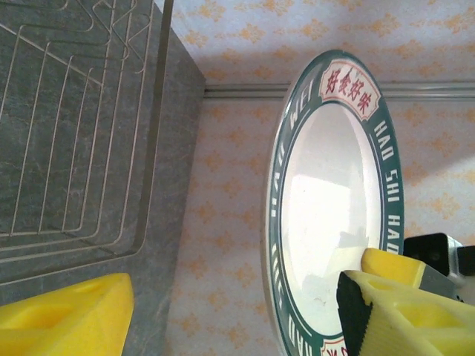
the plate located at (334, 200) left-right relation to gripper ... right
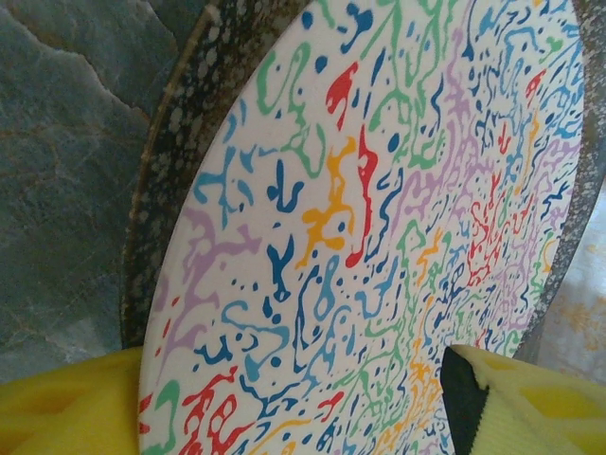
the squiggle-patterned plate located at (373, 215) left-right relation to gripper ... right
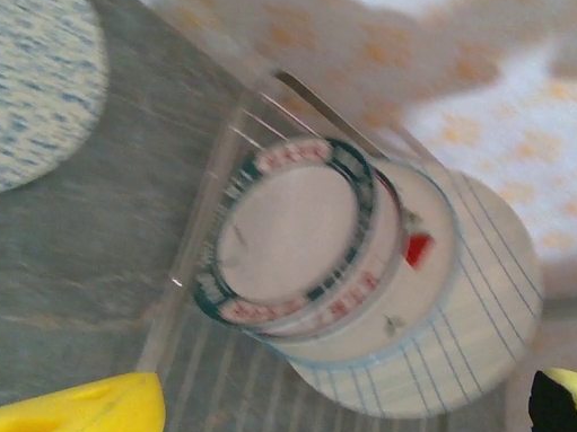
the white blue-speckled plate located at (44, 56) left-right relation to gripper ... left
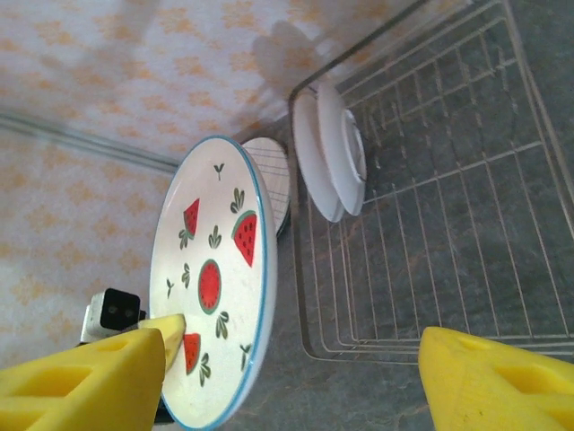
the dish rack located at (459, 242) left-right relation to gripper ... right
